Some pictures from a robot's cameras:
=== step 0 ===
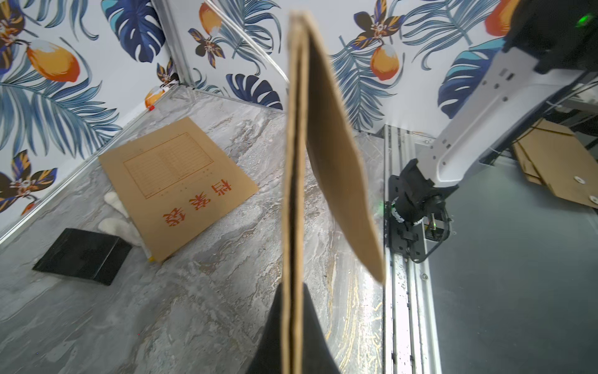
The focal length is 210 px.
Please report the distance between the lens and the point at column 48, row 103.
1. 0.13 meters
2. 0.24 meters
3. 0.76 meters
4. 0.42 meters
4
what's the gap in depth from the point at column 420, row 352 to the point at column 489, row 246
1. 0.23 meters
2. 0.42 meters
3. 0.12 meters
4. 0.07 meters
3
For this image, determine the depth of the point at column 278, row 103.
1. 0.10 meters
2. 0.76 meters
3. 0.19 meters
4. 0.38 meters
2
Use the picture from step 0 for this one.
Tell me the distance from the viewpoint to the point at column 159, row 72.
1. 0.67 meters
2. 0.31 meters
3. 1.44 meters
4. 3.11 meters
1
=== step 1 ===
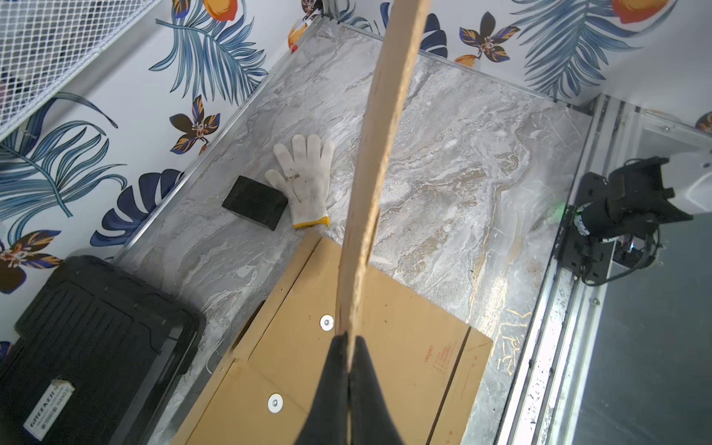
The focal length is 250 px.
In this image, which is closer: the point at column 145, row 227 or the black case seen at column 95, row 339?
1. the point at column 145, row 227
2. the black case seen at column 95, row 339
2
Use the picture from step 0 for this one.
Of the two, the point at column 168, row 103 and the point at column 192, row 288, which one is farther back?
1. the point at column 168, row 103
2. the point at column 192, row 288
1
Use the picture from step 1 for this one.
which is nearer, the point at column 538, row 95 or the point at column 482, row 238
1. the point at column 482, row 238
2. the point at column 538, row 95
1
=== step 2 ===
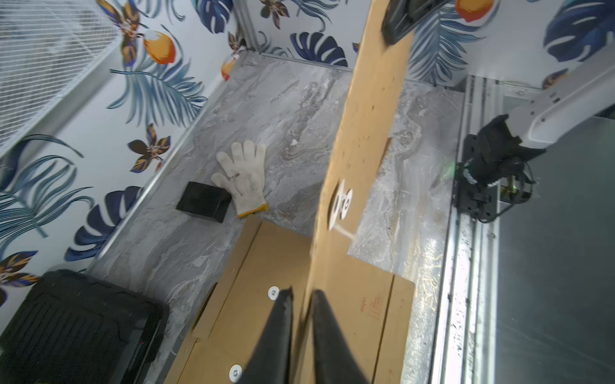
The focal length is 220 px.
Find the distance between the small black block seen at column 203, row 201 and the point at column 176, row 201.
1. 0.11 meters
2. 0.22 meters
1
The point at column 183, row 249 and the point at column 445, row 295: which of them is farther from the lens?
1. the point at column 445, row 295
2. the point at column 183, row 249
2
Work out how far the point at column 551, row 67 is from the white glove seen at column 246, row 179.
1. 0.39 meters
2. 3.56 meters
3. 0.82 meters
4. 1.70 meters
3
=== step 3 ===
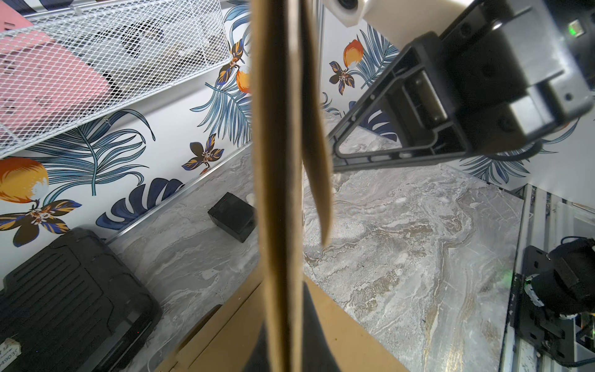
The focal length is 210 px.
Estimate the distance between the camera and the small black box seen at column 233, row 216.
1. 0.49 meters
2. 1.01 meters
1
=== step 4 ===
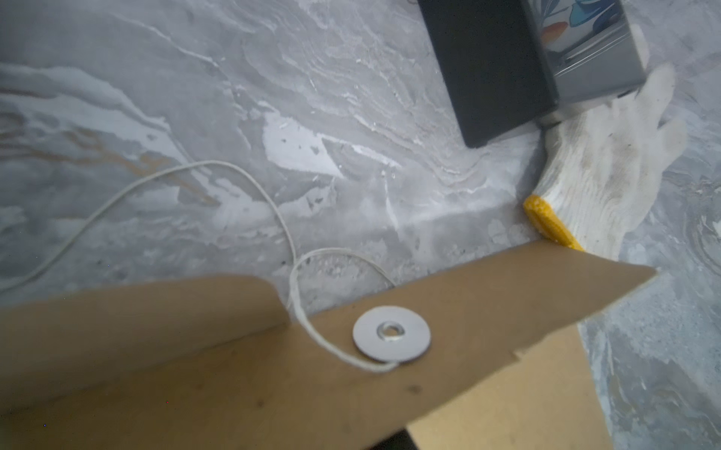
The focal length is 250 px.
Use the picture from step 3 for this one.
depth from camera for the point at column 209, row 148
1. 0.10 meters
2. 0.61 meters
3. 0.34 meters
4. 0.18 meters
2
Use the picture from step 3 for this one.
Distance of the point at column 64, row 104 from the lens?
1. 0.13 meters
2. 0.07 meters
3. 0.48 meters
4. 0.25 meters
4
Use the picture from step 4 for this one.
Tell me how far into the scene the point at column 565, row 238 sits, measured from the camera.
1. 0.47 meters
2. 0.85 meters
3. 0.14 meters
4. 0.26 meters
3
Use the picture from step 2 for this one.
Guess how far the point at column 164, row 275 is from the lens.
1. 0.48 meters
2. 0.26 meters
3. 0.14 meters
1
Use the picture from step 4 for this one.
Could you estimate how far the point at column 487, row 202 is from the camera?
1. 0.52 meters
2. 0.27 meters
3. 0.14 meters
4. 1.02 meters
3
